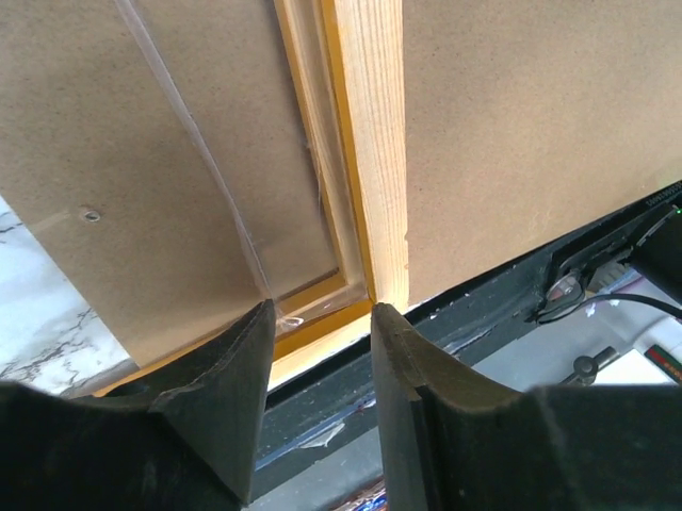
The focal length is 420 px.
Input: Say the depth of pixel (34,165).
A: 92 millimetres B: 53 millimetres
Output: A
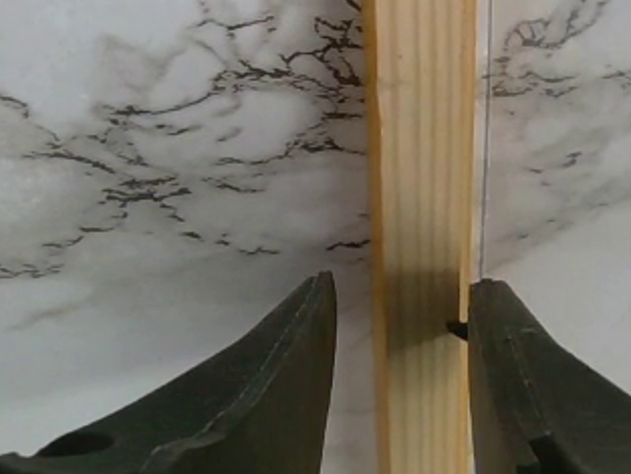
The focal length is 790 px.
Input: Say the depth of pixel (603,353).
A: 337 millimetres B: 185 millimetres
Output: B
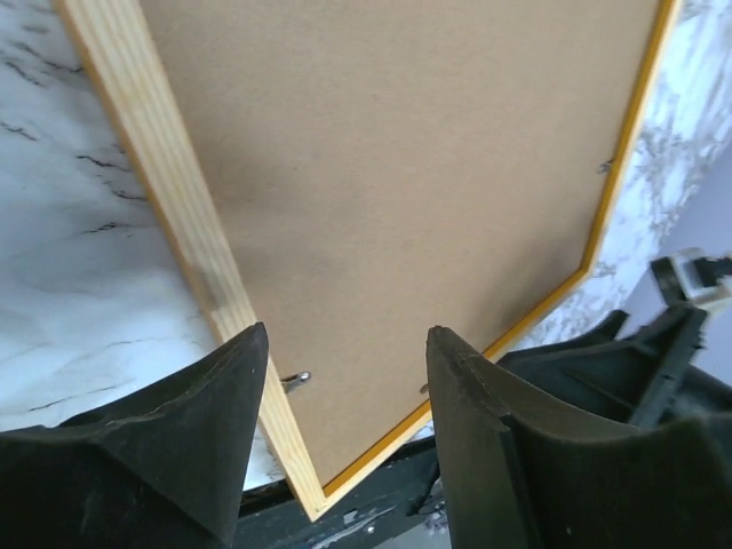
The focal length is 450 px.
Input: Say the depth of pixel (301,387).
A: 57 millimetres B: 114 millimetres C: 230 millimetres
Output: C
